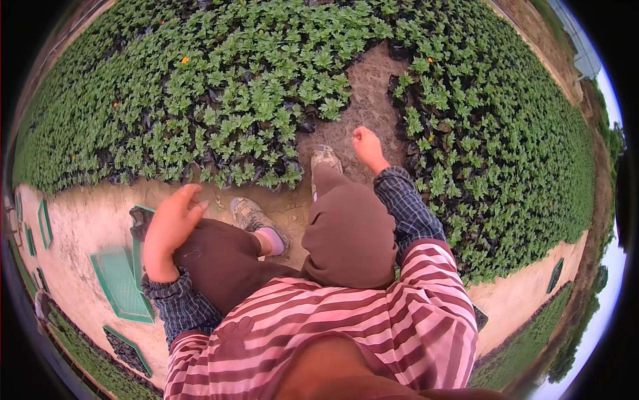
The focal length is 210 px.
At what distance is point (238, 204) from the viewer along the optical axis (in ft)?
2.151

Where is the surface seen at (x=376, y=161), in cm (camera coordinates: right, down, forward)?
(14.6, -9.7, 48.7)

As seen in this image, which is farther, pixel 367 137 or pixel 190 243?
pixel 367 137

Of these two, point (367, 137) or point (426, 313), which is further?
point (367, 137)

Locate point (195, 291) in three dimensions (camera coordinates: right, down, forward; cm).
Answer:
(-22.2, 16.3, 29.8)

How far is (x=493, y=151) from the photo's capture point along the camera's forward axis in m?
0.672

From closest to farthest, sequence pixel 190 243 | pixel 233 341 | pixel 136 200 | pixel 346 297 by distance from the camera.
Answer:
pixel 233 341 < pixel 346 297 < pixel 190 243 < pixel 136 200

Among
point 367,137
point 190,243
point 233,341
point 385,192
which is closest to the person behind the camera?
point 233,341

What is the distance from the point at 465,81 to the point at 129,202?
1.682 m

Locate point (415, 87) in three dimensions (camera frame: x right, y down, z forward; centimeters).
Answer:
(38.3, -44.3, 65.3)

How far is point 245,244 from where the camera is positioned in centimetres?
46.0

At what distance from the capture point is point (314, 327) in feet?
0.729

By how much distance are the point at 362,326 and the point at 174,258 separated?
0.310 m

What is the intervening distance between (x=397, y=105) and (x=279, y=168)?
1.611 ft

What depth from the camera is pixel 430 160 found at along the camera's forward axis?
67.2cm

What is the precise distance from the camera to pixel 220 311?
336 millimetres

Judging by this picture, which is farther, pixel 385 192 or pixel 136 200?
pixel 136 200

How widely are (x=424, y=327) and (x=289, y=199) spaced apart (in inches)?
23.38

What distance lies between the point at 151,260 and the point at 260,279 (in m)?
0.248

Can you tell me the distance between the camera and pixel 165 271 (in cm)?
23.6

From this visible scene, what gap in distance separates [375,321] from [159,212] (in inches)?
13.60

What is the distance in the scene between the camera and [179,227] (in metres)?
0.264

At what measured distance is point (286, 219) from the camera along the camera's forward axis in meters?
0.710
